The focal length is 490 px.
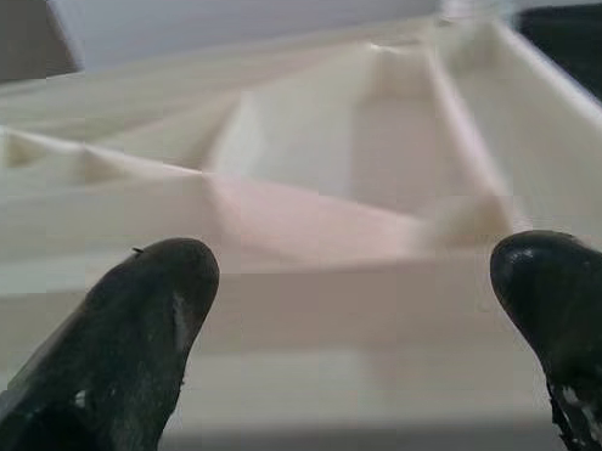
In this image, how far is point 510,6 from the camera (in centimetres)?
41.0

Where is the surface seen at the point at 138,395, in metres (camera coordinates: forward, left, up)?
(0.069, 0.022, -0.023)

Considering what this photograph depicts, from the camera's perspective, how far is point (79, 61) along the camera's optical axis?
21.07 inches

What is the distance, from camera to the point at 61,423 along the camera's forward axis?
5.8 centimetres

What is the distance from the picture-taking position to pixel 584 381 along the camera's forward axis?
69 millimetres

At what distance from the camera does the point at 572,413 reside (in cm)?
7.2

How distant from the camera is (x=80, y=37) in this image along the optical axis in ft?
1.712

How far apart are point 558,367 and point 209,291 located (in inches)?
2.49

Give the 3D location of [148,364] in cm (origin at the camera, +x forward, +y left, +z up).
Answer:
(7.3, 2.2, -2.0)

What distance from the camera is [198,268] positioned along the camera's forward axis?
0.092 metres

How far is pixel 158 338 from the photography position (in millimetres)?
76

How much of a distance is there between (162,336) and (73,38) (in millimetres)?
543

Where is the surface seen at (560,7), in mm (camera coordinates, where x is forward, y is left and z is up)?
(390, -213, 179)

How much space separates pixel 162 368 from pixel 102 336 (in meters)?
0.015

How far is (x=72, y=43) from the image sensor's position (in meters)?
0.527

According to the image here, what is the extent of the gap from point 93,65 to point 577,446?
1.875ft
